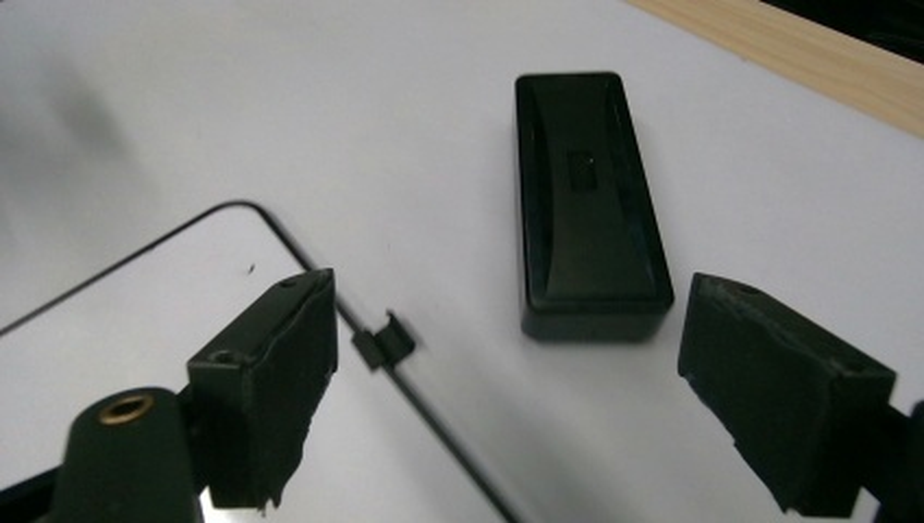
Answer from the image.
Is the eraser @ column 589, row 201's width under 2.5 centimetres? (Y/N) N
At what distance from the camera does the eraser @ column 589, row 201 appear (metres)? Its depth is about 0.176 metres.
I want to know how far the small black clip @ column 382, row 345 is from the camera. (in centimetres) The camera is 17.7 centimetres from the small black clip @ column 382, row 345.
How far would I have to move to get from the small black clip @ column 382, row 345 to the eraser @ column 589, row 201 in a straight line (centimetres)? Straight line: 9.4 centimetres.
